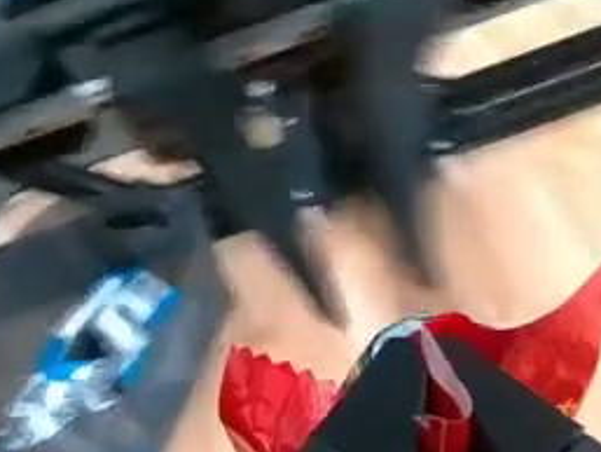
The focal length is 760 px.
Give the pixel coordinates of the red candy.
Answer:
(536, 354)

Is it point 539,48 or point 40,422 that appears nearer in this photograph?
point 40,422

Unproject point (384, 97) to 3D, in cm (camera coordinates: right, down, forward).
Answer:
(2.2, -3.3, 19.5)

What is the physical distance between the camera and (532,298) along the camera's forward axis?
432 mm

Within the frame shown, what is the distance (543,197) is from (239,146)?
348 mm

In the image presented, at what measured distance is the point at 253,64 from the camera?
0.212 m

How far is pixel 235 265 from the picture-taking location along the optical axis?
1.835 feet

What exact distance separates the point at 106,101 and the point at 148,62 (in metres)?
0.015

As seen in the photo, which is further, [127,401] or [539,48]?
[539,48]

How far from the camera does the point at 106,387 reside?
46.5 centimetres

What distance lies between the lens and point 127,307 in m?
0.514

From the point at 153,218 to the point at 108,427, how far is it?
0.150 m

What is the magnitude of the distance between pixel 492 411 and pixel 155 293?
0.445m

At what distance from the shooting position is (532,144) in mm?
540

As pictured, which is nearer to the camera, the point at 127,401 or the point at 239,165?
the point at 239,165

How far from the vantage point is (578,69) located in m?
0.568

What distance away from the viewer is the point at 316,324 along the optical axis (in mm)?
482

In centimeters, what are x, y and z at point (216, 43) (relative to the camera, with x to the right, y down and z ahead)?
(-2.1, -4.7, 20.0)
